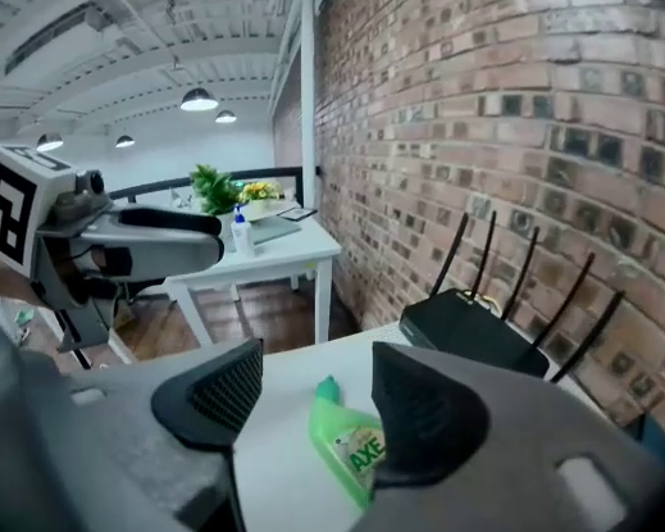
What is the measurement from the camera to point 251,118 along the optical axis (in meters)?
3.935

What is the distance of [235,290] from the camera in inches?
57.86

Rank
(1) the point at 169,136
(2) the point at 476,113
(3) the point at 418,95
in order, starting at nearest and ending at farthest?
1. (2) the point at 476,113
2. (3) the point at 418,95
3. (1) the point at 169,136

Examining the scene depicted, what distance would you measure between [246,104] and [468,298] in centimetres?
588.2

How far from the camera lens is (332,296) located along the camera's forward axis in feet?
5.061

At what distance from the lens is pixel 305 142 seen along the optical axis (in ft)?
3.689

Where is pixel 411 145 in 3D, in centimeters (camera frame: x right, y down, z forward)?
(26.4, -38.3, 54.0)

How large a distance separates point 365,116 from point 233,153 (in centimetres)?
504.1

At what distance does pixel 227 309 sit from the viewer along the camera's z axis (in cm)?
142.2

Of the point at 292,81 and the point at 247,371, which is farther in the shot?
the point at 292,81

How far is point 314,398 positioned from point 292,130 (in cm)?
284.7

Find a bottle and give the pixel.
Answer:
[345, 442]

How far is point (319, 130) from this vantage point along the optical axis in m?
1.285

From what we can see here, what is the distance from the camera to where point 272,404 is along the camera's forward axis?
23.5 cm

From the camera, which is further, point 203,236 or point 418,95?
point 418,95

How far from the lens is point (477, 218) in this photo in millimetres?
406

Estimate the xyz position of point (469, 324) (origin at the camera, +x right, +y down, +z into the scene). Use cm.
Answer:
(24.2, 10.7, 30.5)

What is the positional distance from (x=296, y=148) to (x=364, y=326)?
2200 millimetres
